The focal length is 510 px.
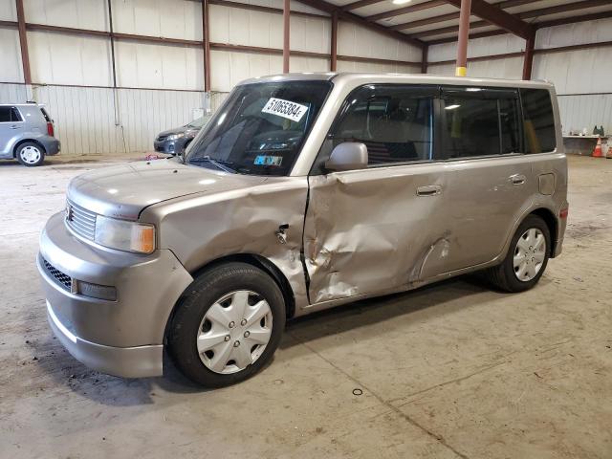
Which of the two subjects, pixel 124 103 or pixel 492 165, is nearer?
pixel 492 165

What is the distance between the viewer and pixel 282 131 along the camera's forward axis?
3.14m

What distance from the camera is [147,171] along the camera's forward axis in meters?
3.19

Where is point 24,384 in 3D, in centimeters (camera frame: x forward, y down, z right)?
(286, 87, -158)

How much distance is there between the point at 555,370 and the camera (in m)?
3.08

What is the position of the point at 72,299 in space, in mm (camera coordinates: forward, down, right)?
(2492, 344, -1143)

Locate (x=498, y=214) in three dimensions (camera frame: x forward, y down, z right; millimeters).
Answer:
(3889, -113, 1470)

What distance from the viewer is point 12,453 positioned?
228cm

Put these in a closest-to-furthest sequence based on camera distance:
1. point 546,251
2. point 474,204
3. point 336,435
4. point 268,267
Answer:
point 336,435 → point 268,267 → point 474,204 → point 546,251

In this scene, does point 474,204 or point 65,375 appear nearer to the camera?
point 65,375

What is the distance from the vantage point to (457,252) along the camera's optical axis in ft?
12.3

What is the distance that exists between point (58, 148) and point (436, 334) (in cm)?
1283

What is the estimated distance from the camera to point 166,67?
18188mm

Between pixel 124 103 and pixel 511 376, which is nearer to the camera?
pixel 511 376

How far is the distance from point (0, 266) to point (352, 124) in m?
3.82

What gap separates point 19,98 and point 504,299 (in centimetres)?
1636

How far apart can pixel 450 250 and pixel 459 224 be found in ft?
0.64

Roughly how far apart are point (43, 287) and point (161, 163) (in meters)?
1.14

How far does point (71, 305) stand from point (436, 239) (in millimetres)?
2341

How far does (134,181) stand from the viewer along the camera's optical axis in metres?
2.89

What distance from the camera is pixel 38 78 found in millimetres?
16047

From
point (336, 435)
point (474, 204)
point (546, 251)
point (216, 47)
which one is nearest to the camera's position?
point (336, 435)

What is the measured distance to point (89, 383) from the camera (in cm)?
288
